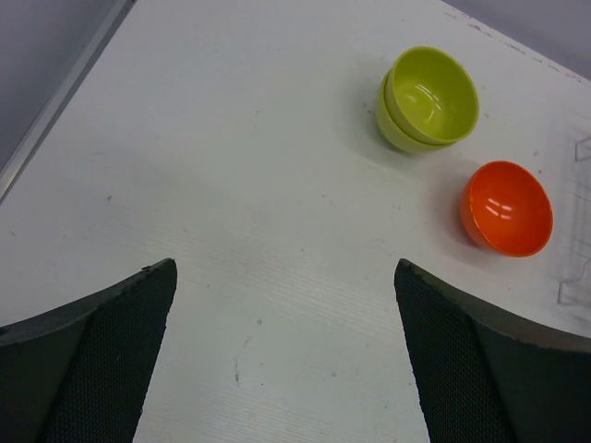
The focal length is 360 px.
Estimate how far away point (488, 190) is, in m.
0.43
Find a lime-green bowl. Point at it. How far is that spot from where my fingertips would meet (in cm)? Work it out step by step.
Where the fingertips would meet: at (281, 283), depth ≈ 14.8 cm
Lime-green bowl: at (429, 92), depth ≈ 43.6 cm
Forward = object depth - fingertip depth = 43.6 - 14.8 = 28.8 cm
Right of the fingertips ≈ 16.5 cm
Down from the fingertips ≈ -18.5 cm
Total distance = √(forward² + right² + down²) = √(28.8² + 16.5² + (-18.5)²) = 38.0 cm
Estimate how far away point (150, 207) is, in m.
0.36
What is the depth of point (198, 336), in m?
0.34
